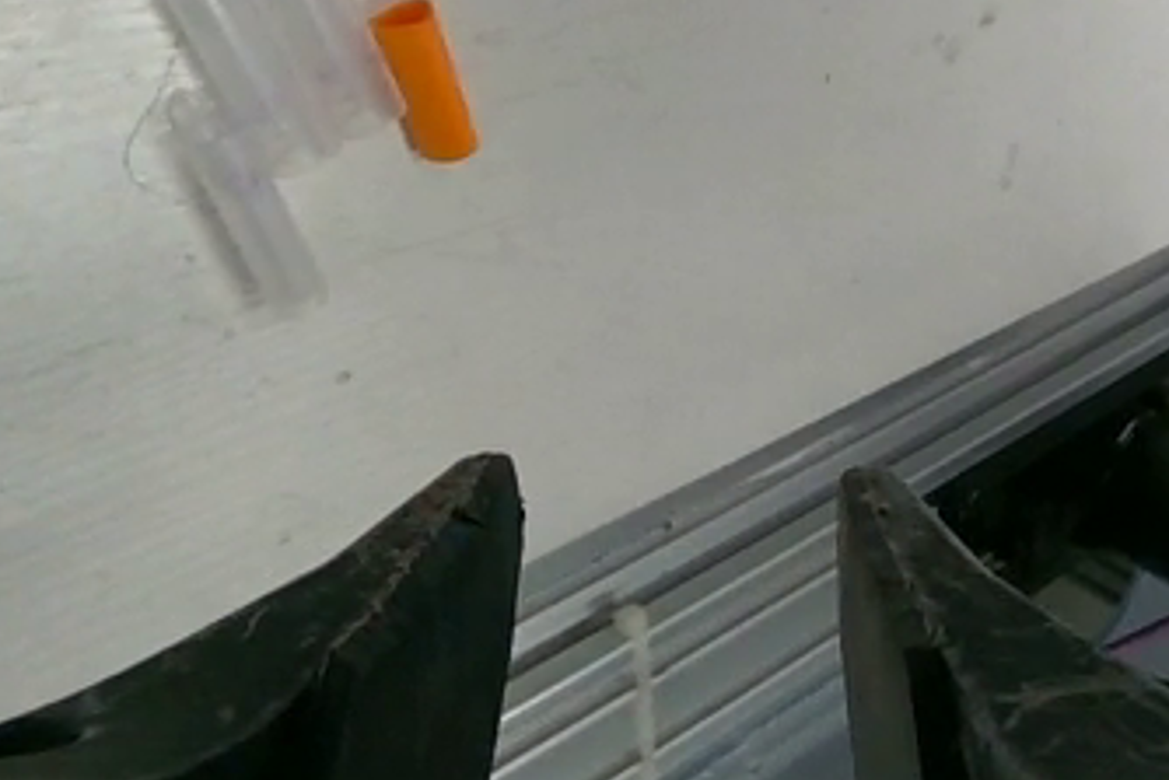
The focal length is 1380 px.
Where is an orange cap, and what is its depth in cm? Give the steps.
Position in the image: (411, 36)
Edge pixels: (398, 4), (450, 160)
Size in pixels = sqrt((450 - 398)**2 + (160 - 4)**2) = 164 px
Physical size ~ 3.1 cm
Depth = focal length * physical size / size in pixels = 1380 * 3.1 / 164 = 26.1 cm
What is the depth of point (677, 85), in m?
0.314
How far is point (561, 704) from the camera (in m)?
0.375
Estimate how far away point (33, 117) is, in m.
0.223
